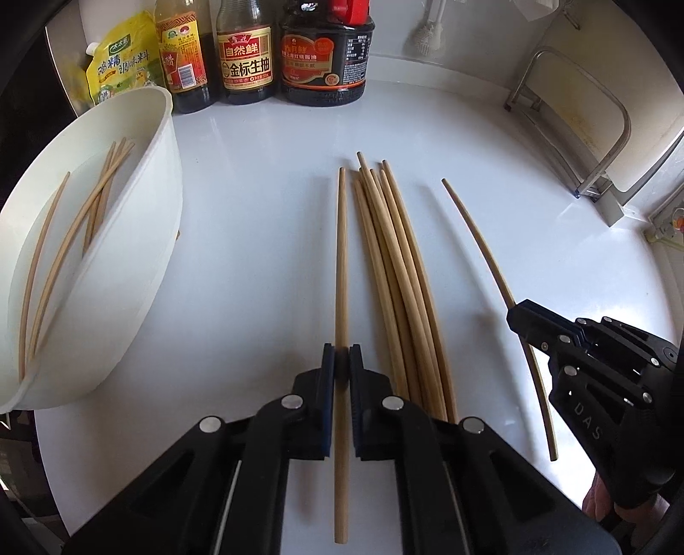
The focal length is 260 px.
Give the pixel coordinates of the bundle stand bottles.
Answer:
(244, 51)

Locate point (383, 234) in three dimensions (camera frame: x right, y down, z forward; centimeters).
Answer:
(2.9, -3.5, 17.2)

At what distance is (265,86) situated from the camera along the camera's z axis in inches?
8.95

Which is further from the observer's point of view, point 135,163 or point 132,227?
point 135,163

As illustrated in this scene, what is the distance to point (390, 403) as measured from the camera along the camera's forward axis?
0.08 meters

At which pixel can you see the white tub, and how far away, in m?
[163, 179], 0.112 m

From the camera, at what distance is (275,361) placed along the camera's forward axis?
139 millimetres

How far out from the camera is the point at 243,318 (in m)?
0.15

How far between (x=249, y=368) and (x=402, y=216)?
14.3cm

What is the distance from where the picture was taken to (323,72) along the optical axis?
0.20m

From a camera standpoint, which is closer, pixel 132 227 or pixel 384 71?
pixel 132 227

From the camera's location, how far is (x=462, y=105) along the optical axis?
28.9 cm

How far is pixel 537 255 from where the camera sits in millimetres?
189

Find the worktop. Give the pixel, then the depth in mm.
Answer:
[265,239], 168 mm

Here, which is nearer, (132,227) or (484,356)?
(132,227)

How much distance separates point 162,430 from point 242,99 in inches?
12.87

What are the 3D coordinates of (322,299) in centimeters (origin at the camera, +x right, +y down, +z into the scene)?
(-1.1, 0.8, 15.6)

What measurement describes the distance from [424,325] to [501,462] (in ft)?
0.33

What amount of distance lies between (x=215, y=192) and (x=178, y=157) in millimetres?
45

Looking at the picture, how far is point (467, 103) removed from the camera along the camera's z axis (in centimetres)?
29.6
